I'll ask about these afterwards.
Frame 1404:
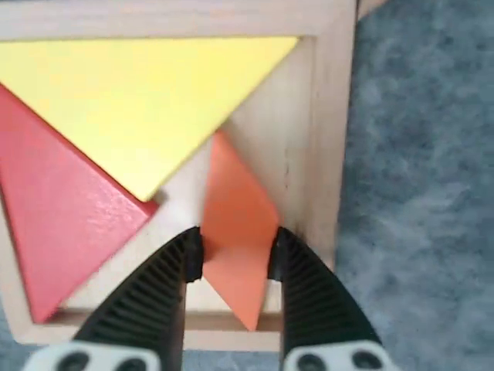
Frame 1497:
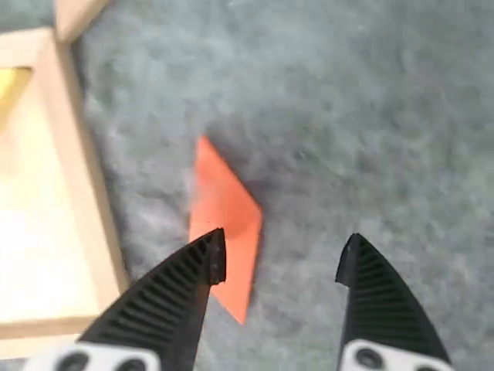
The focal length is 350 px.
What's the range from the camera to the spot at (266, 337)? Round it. Somewhere near 15 centimeters.
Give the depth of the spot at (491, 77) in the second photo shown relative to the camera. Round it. Somewhere near 12 centimeters.
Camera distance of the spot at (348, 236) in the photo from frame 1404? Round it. 13 centimeters from the camera.
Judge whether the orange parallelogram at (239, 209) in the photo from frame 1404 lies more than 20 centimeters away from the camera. No
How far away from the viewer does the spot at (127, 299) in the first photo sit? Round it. The depth is 9 centimeters.
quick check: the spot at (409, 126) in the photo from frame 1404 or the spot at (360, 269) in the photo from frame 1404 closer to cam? The spot at (409, 126) in the photo from frame 1404 is in front.
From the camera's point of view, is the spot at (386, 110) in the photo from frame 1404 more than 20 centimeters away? No
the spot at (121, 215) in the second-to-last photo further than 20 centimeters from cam No
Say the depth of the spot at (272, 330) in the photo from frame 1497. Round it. I'd say 15 centimeters.
